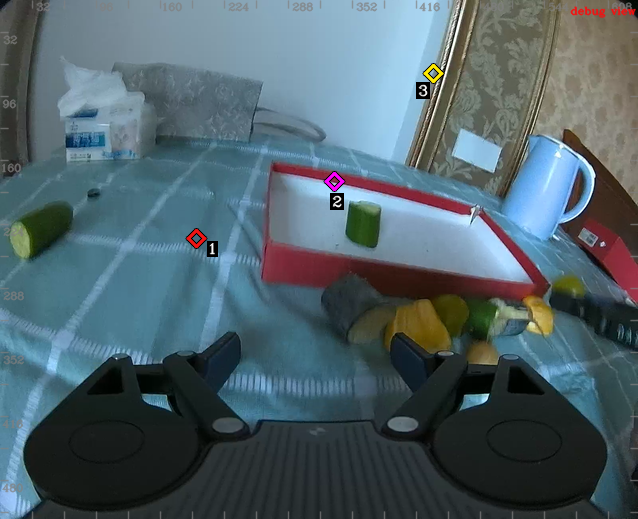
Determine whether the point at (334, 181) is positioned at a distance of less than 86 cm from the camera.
yes

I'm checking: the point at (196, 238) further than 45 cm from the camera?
no

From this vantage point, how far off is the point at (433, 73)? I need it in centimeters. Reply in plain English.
It's 61.7 cm away.

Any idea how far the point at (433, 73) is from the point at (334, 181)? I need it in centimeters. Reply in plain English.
Around 54.6 cm, point to point.

